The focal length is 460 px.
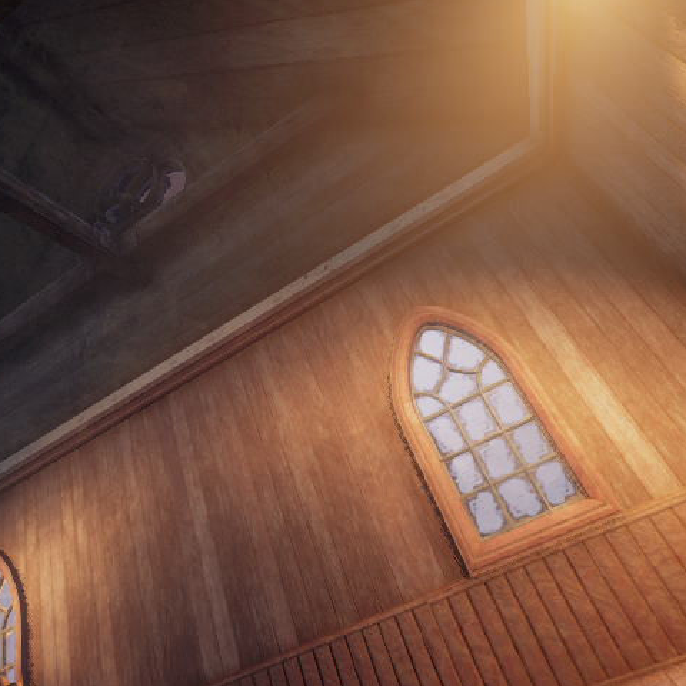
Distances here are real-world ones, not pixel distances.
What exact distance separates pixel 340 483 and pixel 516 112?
4072 mm

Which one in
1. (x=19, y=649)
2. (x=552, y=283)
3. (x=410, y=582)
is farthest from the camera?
(x=19, y=649)

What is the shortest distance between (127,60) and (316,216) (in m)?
3.41

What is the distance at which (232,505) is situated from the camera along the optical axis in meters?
4.58

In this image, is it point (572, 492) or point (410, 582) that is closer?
point (410, 582)

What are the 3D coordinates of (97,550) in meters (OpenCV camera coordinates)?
(-2.74, 2.31, 5.01)

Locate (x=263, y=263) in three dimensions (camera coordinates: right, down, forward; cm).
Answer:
(-98, -97, 553)

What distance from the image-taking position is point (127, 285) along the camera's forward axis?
637 cm

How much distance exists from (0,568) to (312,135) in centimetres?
638

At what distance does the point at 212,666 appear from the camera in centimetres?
413

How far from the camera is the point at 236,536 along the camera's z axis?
14.6ft

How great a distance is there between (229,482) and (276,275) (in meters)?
2.38

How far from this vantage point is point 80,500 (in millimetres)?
5341

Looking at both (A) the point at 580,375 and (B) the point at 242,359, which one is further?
(B) the point at 242,359

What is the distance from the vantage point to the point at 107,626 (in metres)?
4.65

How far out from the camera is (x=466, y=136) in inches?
198

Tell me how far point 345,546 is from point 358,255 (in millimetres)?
2857

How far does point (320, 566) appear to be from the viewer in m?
4.06

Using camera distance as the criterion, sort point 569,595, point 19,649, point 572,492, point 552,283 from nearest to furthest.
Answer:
point 569,595
point 552,283
point 19,649
point 572,492

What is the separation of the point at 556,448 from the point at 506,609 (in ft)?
4.08

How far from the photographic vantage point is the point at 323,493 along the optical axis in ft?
14.0

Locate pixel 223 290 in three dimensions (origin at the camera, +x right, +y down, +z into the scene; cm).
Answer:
(-150, -66, 563)

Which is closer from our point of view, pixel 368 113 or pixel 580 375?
pixel 580 375
